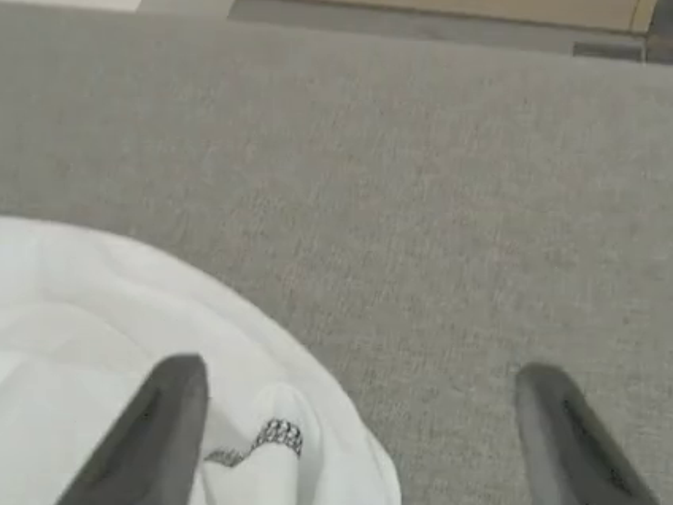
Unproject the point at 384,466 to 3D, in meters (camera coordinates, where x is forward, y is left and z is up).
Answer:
(0.227, -0.015, -0.063)

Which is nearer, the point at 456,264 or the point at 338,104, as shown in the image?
the point at 456,264

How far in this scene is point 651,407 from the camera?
0.790ft

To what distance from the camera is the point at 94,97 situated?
0.342 meters

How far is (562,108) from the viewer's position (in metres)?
0.328

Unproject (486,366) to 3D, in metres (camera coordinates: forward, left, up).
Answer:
(0.251, -0.049, -0.037)

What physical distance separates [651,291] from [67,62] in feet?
0.874

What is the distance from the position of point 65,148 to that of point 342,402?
171mm

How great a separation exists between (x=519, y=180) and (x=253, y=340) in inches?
5.06

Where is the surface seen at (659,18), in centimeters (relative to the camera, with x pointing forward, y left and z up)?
(86.0, -34.9, 25.1)

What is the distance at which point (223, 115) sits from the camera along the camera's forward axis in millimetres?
332

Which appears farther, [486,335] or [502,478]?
[486,335]

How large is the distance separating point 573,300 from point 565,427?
18.1 centimetres

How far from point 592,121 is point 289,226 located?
13.3 cm

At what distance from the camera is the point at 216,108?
0.335 meters

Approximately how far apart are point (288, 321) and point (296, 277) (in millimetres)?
19

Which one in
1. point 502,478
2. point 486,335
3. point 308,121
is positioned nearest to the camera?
point 502,478

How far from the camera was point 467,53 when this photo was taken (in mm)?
354

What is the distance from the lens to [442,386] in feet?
0.814

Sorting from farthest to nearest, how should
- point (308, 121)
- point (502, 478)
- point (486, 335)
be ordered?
1. point (308, 121)
2. point (486, 335)
3. point (502, 478)

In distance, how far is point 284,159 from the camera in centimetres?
31.3

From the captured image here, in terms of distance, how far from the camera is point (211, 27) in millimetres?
373
